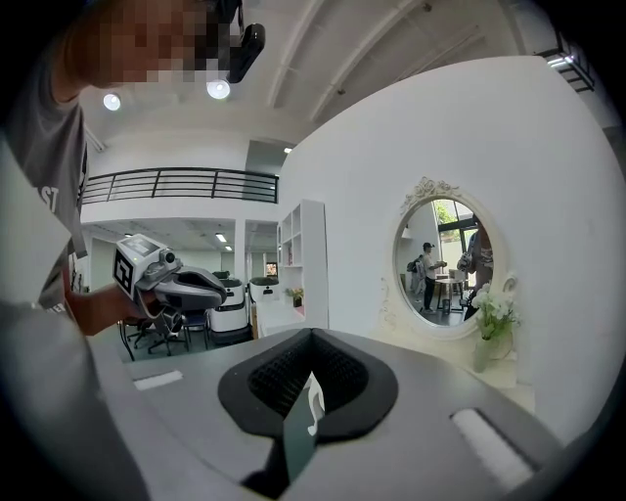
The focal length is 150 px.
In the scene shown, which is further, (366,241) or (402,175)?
(366,241)

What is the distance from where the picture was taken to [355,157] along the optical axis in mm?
1040

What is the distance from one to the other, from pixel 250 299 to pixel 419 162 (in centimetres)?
276.8

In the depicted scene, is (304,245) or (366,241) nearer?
(366,241)

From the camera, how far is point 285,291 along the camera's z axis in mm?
1852

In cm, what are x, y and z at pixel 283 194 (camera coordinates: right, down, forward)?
(-67.0, -122.9, 305.9)

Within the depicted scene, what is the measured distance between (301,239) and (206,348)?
226.5cm

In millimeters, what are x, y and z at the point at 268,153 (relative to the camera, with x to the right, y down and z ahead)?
(-1454, -3123, 4110)

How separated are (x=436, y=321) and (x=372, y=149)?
1.118 m

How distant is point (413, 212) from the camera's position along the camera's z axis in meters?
0.657

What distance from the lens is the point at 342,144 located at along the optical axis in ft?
3.893

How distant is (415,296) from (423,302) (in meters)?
0.053

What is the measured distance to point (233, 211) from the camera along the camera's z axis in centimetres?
304.2

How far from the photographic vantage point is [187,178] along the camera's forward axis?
2747 millimetres

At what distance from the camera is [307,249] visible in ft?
4.470

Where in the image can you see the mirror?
(445, 253)

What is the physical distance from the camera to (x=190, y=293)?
170 millimetres

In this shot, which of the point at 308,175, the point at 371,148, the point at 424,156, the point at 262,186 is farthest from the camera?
the point at 262,186
